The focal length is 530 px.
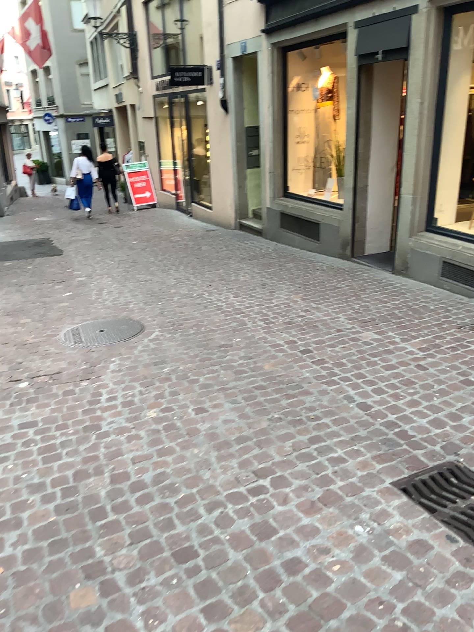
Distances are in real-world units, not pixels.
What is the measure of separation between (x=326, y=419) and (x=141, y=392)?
118cm

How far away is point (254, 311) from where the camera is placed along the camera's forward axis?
477 centimetres

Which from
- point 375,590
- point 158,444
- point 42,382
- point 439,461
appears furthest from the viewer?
point 42,382

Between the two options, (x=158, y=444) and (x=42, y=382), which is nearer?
(x=158, y=444)

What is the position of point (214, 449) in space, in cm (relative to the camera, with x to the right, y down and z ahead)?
(-11, 71, 267)

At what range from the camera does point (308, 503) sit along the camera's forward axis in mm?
2244

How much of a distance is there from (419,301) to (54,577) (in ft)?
12.2

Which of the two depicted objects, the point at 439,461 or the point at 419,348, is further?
the point at 419,348

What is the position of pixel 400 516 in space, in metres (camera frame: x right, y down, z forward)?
(0.67, 0.84, 2.14)

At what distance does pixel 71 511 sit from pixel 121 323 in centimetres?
251

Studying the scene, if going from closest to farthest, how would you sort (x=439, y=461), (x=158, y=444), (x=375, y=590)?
1. (x=375, y=590)
2. (x=439, y=461)
3. (x=158, y=444)

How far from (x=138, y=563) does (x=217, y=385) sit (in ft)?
4.95

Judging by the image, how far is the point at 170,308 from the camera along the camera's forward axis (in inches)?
196

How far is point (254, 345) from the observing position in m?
4.01

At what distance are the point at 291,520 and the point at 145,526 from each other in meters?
0.60

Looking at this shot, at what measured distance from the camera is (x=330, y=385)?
130 inches

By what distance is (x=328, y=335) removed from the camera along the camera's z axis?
409 centimetres

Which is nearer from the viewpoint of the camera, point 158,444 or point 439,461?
point 439,461

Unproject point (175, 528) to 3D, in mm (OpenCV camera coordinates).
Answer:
(-247, 891, 2137)

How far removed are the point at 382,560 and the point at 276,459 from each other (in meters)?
0.75

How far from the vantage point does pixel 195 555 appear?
1.99 m

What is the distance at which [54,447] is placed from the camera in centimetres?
275

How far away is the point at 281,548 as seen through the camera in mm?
2008
